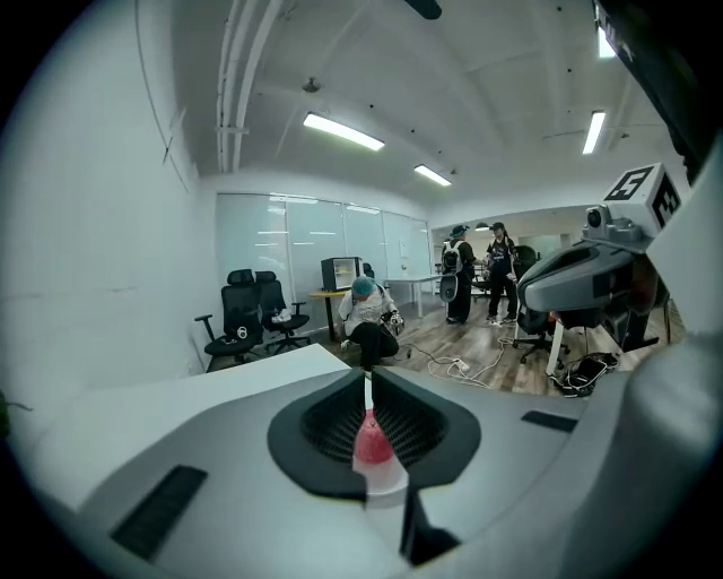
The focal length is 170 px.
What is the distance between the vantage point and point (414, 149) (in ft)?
9.696

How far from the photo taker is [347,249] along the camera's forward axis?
10.515ft

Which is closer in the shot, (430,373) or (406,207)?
(430,373)

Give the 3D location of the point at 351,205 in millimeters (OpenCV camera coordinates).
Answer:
(-251, -1645, 3222)

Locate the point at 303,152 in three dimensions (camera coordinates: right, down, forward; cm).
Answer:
(-109.4, -241.8, 248.0)

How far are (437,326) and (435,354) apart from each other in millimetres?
921

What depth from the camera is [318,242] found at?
2842 millimetres

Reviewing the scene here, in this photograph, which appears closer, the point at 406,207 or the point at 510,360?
the point at 510,360

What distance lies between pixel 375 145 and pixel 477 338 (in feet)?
9.927

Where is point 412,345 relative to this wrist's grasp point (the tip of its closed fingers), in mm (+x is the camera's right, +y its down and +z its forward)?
(615, 701, 1963)

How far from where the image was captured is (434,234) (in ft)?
16.679

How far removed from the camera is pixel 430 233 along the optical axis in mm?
4909

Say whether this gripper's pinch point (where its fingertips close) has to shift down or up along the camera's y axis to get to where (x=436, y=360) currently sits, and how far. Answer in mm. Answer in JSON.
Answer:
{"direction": "down", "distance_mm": 729}

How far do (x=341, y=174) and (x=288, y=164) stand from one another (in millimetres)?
1071

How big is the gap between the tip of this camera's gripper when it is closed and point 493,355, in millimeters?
2047

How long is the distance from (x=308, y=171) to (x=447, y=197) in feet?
12.608

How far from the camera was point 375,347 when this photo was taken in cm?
151.2

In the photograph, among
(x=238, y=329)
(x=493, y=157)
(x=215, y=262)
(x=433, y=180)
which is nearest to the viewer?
(x=238, y=329)

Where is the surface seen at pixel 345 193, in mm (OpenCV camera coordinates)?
(-382, -1845, 3114)

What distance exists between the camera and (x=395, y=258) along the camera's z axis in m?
4.044

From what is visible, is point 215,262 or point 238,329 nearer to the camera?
point 238,329

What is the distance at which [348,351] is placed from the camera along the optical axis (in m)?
2.100

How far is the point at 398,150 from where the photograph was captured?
116.24 inches

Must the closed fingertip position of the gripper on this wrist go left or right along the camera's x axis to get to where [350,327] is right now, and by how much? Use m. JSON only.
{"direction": "left", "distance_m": 0.139}

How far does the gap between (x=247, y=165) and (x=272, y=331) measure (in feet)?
8.250

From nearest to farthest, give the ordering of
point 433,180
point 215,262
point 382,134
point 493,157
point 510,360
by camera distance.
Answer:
point 510,360, point 215,262, point 382,134, point 493,157, point 433,180

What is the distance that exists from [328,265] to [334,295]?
0.472 m
